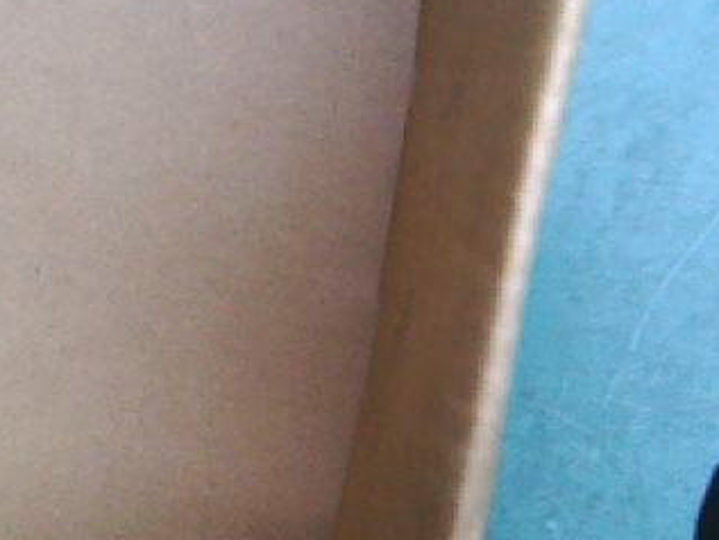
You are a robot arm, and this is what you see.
**Range to the spot at pixel (x=531, y=364), in cm? Digits only.**
21.9

**Depth of the spot at pixel (x=32, y=296) from the viewer, in cm? Digits only.**
21.3

**What is the depth value of the spot at pixel (x=624, y=105), in cm? Digits only.**
21.0

